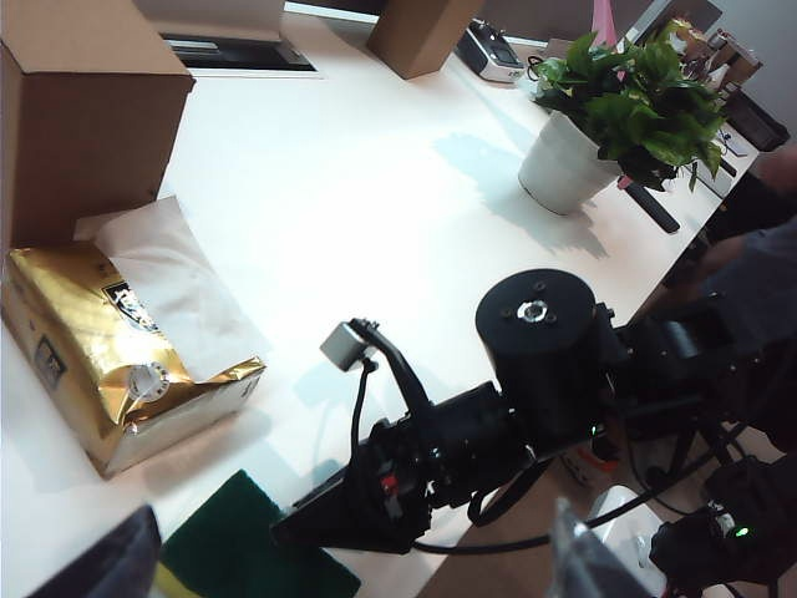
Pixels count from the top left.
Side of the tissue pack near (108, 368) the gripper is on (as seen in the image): right
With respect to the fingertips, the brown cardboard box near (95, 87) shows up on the left side of the frame.
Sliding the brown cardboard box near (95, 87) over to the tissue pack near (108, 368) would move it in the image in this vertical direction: down.
